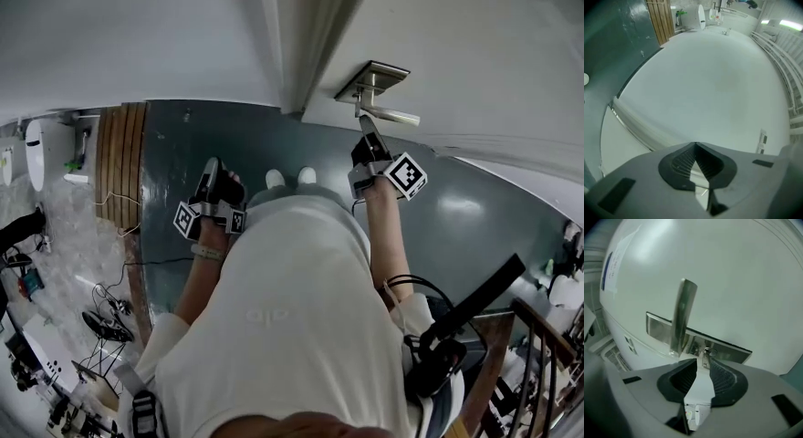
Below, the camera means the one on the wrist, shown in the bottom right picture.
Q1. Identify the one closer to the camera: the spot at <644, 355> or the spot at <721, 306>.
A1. the spot at <721, 306>

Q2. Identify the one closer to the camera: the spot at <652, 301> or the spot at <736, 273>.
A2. the spot at <736, 273>

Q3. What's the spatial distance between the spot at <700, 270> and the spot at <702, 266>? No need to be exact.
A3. about 1 cm

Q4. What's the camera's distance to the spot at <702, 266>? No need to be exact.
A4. about 10 cm

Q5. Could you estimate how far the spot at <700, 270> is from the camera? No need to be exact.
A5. about 11 cm

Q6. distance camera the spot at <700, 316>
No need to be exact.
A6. about 15 cm

